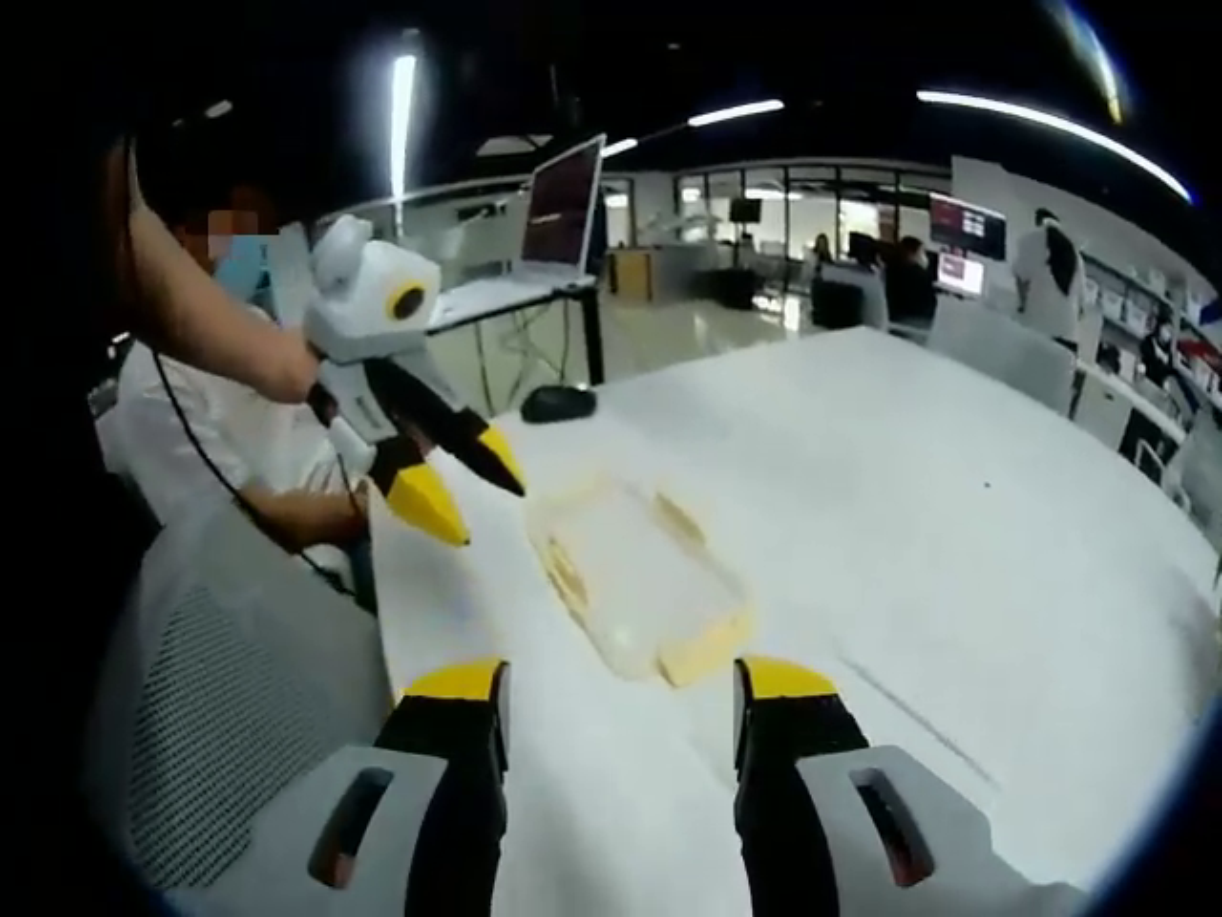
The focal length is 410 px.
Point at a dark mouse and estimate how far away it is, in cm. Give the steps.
Location: (558, 402)
Edges: (519, 407), (597, 398)
Span in pixels = √((597 - 519)² + (407 - 398)²) = 79 px
Physical span ≈ 10.1 cm
Distance = focal length · physical span / span in pixels = 410 · 10.1 / 79 = 52.4 cm
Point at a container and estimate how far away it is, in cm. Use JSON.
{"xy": [632, 574], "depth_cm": 29.0}
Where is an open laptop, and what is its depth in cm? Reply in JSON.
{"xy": [564, 203], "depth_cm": 57.7}
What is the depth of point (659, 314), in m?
4.360
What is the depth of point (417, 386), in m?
0.237
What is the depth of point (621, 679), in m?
0.219
